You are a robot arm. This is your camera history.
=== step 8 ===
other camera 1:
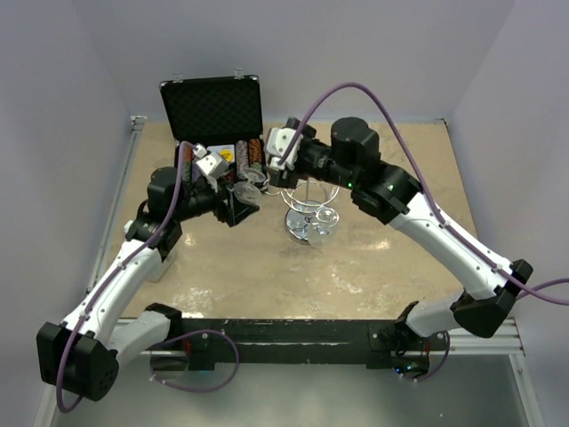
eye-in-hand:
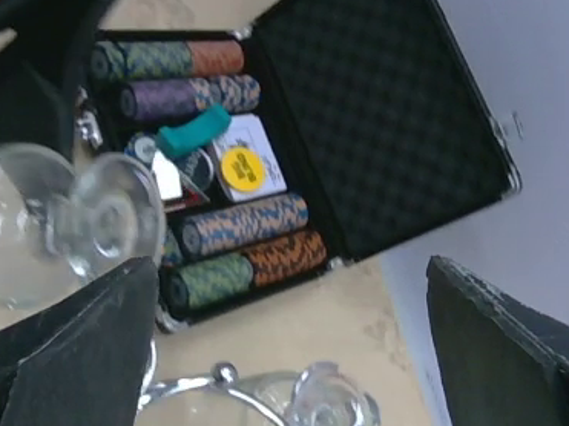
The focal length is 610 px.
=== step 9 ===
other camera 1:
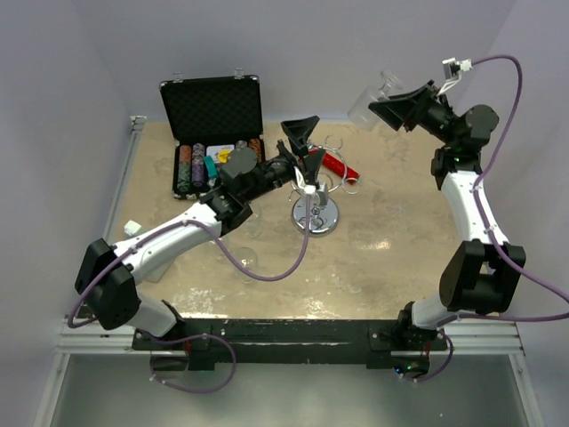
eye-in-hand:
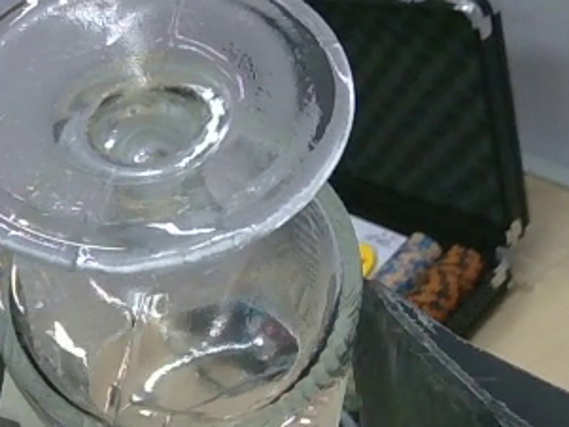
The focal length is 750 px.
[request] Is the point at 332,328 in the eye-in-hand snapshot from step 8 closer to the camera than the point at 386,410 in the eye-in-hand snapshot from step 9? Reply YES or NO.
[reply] NO.
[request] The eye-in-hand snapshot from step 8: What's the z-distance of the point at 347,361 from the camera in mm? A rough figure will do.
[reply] 656 millimetres.
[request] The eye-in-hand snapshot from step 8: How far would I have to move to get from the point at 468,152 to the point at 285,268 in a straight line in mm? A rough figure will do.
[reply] 208 millimetres.
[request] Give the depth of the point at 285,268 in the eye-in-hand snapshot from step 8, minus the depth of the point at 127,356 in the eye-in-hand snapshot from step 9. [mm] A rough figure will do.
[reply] 484 millimetres.
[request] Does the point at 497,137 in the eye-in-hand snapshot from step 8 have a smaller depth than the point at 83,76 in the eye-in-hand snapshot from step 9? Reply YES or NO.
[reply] NO.
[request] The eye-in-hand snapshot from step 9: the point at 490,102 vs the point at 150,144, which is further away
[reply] The point at 490,102.
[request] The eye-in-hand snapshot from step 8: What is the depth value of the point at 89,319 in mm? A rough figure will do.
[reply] 103 millimetres.
